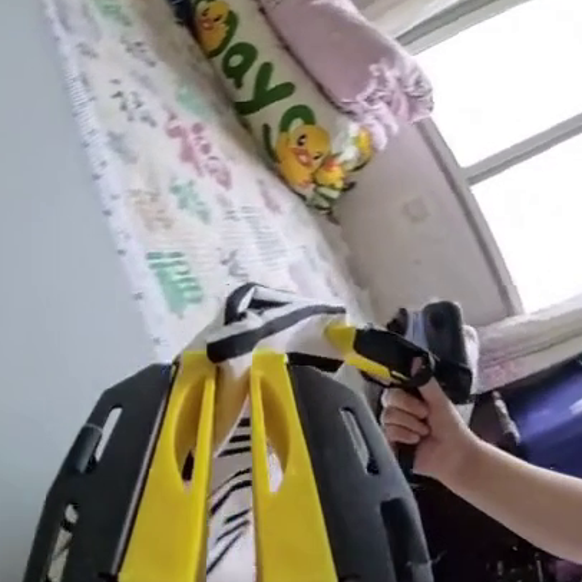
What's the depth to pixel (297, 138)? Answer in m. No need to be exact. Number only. 1.07
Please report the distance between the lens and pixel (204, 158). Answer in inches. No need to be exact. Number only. 30
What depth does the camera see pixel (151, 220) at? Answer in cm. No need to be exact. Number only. 51
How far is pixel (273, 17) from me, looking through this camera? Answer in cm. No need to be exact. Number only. 108
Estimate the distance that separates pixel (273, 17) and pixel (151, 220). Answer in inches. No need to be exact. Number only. 37
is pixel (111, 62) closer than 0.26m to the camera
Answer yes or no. no
